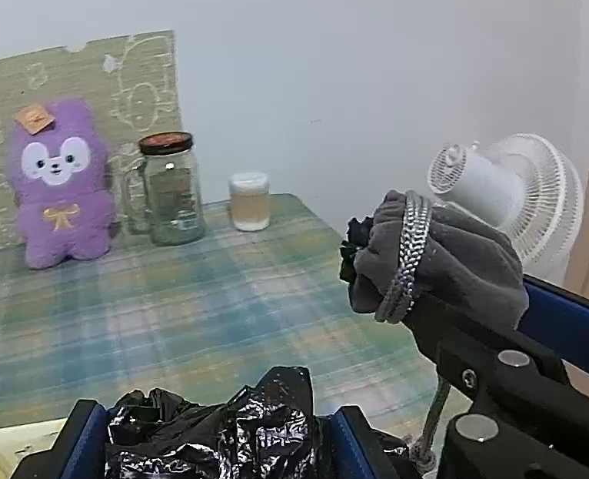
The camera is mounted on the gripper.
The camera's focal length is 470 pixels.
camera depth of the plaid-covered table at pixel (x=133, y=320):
470 millimeters
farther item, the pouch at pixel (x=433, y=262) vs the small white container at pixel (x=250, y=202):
the small white container
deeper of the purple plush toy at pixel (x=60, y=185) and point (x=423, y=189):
point (x=423, y=189)
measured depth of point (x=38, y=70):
558 millimeters
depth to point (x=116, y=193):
677 millimeters
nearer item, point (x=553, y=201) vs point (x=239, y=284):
point (x=239, y=284)
